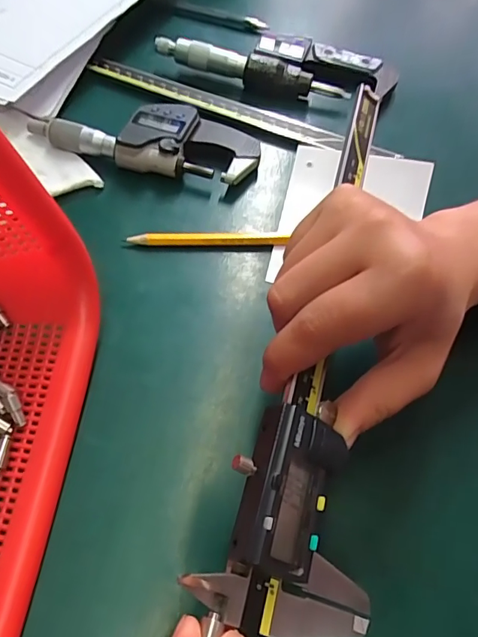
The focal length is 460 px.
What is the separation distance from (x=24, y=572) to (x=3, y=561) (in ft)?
0.038

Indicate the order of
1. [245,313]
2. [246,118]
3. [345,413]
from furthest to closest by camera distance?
1. [246,118]
2. [245,313]
3. [345,413]

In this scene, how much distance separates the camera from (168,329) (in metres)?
0.274

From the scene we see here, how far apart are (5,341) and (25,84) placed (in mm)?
196

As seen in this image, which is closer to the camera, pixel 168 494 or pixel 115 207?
pixel 168 494

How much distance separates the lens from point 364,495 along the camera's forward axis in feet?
0.757

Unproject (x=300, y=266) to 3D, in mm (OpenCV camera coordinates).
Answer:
(23, -19, 185)

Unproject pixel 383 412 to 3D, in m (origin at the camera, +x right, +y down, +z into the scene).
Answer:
(0.059, 0.040, 0.191)

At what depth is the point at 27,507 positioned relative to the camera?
0.205 meters

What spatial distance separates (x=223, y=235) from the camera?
0.978 feet

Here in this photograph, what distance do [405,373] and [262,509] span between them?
8.6cm

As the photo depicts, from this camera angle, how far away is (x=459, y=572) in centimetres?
21.5

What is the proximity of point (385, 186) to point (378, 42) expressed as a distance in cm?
58.5

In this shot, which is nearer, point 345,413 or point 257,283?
point 345,413

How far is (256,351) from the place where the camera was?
264 mm

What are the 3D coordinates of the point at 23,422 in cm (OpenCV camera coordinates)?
(-11.2, 5.5, 22.5)

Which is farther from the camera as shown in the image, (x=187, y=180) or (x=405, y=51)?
(x=405, y=51)

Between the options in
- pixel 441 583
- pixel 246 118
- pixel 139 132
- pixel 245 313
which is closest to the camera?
pixel 441 583

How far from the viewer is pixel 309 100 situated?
0.375m

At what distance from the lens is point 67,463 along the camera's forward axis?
219 millimetres

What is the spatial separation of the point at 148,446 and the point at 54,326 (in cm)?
8.5

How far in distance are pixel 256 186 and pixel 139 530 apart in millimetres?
236

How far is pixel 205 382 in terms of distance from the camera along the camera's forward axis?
10.07 inches
